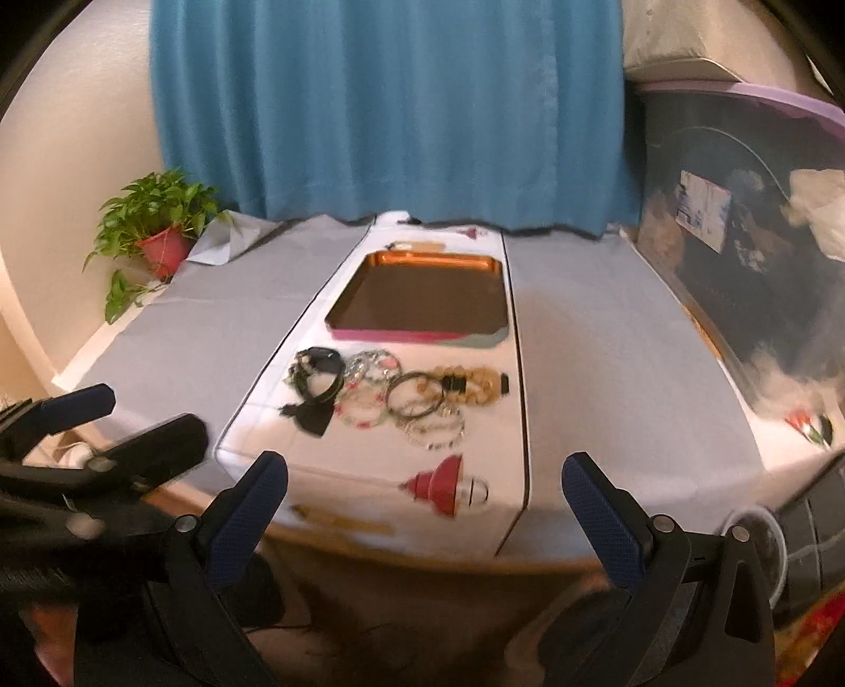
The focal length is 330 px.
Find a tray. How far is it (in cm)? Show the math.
Pixel: (406, 296)
Edges: (341, 293), (506, 302)
Size in pixels = sqrt((506 - 341)^2 + (302 - 293)^2) = 165 px
Physical size ≈ 26.3 cm
Depth = focal length * physical size / size in pixels = 330 * 26.3 / 165 = 52.6 cm
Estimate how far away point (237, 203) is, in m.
0.742
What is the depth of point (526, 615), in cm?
54.1
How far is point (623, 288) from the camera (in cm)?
51.5
